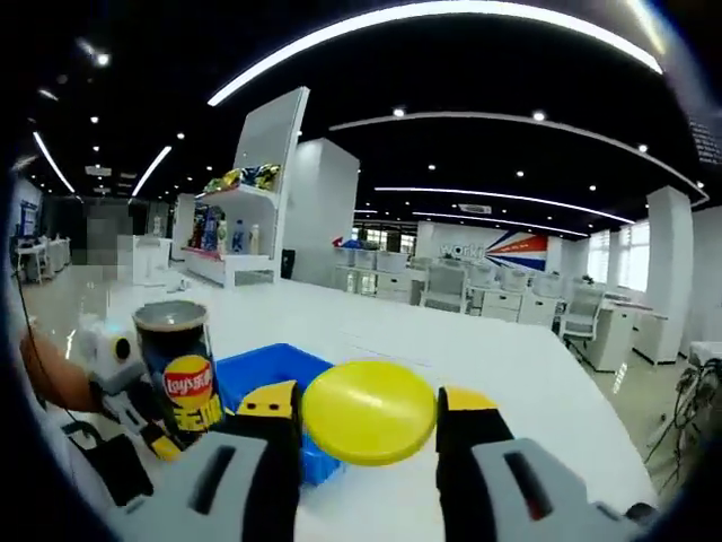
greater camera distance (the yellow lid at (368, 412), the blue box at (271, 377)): the blue box
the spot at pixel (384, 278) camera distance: 2.663 meters
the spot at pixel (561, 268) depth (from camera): 4.830 meters
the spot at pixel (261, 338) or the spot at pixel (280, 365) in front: the spot at pixel (280, 365)
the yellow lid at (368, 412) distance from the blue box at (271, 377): 0.377 meters
